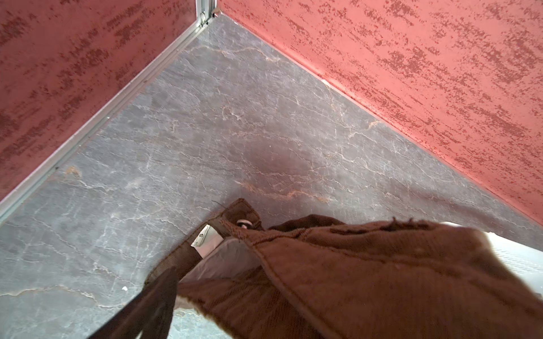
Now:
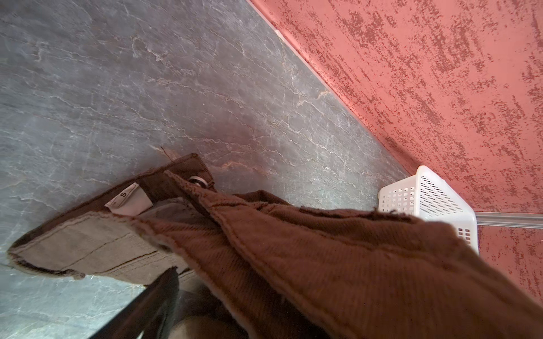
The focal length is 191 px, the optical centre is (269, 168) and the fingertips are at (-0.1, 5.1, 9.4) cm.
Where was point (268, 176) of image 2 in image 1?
[328, 203]
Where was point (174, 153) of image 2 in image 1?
[251, 185]
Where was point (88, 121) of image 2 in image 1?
[197, 167]
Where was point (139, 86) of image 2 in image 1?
[227, 139]
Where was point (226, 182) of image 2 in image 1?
[292, 208]
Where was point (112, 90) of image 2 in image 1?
[210, 144]
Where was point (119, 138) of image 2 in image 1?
[215, 177]
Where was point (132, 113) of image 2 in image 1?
[223, 158]
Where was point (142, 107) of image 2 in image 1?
[229, 153]
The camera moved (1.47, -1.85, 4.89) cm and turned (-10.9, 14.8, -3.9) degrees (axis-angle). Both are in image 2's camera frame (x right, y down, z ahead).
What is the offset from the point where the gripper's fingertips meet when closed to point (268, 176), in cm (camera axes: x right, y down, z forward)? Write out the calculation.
In image 1: (328, 203)
Lens distortion: small
With the camera's turn undone = (328, 203) rotated by (10.9, -14.8, 3.9) degrees = (275, 167)
Parallax in y = 167 - 176 = -9 px, too small to triangulate
Estimated depth ≈ 32.8 cm
Right of the camera = (x - centre x) × depth / focal length = (268 - 269) × 32.8 / 191 = -0.2 cm
Down from the camera = (y - centre y) × depth / focal length = (176 - 168) × 32.8 / 191 = 1.4 cm
From the fingertips = (right, down, depth) - fingertips = (-0.2, 1.4, 32.8) - (-0.1, 5.1, 9.4) = (-0.1, -3.7, 23.4) cm
Would closing now pinch that exact spot? no
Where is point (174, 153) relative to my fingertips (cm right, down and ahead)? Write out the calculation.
In image 1: (251, 185)
Lens distortion: small
With the camera's turn undone = (251, 185) rotated by (10.9, -14.8, 3.9) degrees = (199, 145)
Parallax in x = 199 - 174 = 25 px
Pixels from centre = 199 - 269 = -70 px
Depth = (focal length × move right - pixels from centre × move ahead) / parallax = (191 × 1.47 - (-70) × 4.89) / 25 = (280.77 - (-342.3)) / 25 = 623.07 / 25 = 24.9 cm
Right of the camera ≈ -12.4 cm
Down from the camera ≈ -1.8 cm
From the fingertips = (right, down, depth) - fingertips = (-12.4, -1.8, 24.9) - (-0.1, 5.1, 9.4) = (-12.3, -6.9, 15.5) cm
Would closing now pinch that exact spot? no
